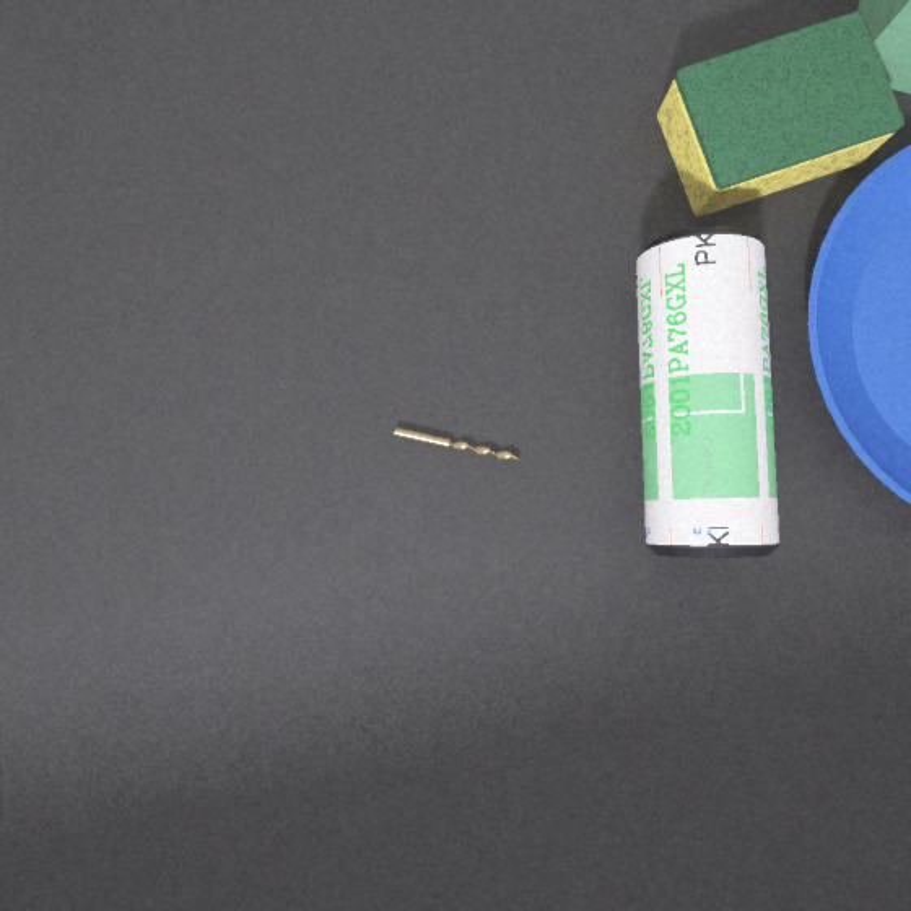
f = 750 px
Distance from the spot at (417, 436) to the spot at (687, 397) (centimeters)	11.9
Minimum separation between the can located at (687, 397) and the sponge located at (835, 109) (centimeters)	2.3
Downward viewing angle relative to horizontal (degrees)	85
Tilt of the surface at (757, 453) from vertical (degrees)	62
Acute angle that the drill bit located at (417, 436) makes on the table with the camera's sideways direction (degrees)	13
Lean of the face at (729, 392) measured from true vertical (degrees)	88
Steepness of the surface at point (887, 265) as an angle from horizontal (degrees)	0
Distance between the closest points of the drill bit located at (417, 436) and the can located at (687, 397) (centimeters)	5.5
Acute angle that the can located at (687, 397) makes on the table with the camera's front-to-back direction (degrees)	0
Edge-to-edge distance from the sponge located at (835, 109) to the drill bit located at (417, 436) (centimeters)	14.2
